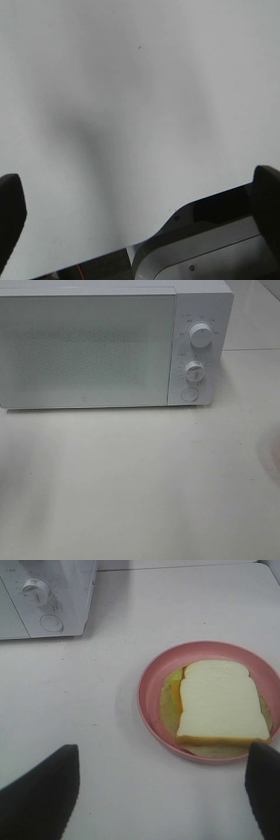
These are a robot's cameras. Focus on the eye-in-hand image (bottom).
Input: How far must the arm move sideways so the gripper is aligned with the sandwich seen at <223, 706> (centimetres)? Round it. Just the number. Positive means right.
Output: 8
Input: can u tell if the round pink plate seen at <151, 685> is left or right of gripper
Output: left
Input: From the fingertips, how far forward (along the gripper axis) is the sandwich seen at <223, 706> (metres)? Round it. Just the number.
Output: 0.23
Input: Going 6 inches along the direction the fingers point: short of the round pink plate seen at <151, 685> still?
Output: yes
